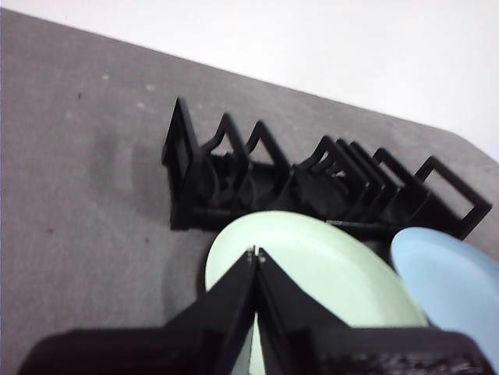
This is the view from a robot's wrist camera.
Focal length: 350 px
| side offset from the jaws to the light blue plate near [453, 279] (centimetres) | right 23.3 |
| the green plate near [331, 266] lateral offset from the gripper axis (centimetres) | right 7.8 |
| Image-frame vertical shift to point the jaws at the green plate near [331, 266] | down |
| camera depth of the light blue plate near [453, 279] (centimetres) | 41.8 |
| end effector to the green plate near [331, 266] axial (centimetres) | 19.6 |
